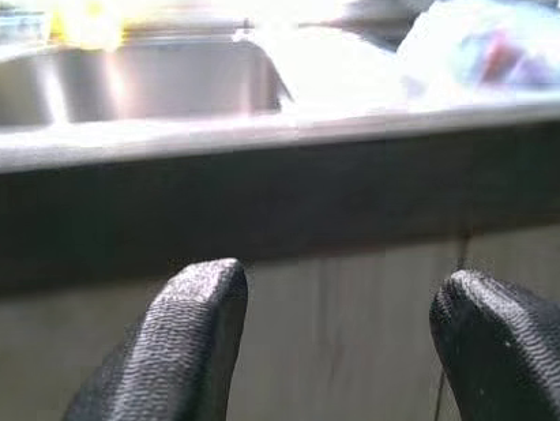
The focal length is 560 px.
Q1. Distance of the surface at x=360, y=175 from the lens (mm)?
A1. roughly 344 mm

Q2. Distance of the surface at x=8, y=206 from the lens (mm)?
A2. roughly 300 mm

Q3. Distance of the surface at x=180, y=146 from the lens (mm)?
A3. roughly 308 mm

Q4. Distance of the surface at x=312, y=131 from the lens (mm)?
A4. roughly 326 mm

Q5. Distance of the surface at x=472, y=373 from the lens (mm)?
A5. roughly 83 mm

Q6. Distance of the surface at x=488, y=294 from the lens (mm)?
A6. roughly 84 mm

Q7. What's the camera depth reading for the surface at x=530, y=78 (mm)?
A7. roughly 543 mm

